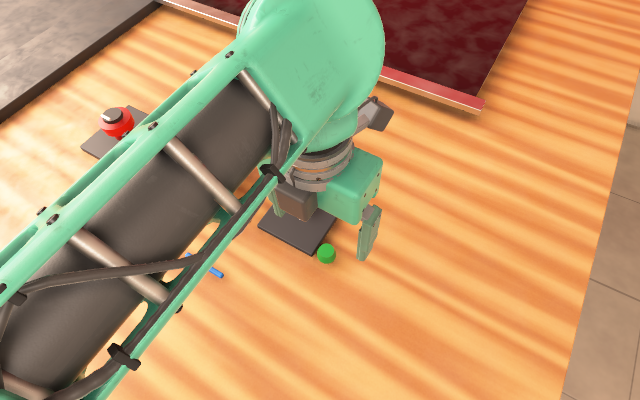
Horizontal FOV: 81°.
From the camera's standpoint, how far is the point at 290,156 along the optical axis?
0.201 meters

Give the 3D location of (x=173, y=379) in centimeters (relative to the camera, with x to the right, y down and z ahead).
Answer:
(-18.5, 22.6, 47.5)

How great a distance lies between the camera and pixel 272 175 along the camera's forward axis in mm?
195

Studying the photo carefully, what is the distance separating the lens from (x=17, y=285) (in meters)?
0.128

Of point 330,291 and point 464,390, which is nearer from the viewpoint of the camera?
point 464,390

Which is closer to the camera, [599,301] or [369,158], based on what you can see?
[369,158]

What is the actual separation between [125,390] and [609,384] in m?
1.473

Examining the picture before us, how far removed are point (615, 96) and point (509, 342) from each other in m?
0.533

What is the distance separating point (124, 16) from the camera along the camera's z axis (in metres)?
0.870

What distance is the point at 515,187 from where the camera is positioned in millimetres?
605

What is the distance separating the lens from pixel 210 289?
536 millimetres

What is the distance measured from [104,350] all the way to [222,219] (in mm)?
427

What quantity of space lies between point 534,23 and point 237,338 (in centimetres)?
87.9

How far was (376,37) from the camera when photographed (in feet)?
0.726

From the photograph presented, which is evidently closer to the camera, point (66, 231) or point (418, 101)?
point (66, 231)

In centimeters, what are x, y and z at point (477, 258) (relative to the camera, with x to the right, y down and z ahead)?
(22.7, 8.4, 54.4)

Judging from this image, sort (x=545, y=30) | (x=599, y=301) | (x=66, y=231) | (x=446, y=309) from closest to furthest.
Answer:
(x=66, y=231), (x=446, y=309), (x=545, y=30), (x=599, y=301)

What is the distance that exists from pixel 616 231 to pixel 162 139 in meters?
1.879

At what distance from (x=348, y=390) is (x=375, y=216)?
0.240 meters

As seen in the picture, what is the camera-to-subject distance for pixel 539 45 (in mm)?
789

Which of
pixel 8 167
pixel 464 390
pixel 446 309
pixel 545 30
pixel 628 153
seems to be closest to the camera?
pixel 464 390

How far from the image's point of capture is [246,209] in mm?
186

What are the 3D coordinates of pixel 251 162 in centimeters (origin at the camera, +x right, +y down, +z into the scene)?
(-3.6, -2.0, 19.8)
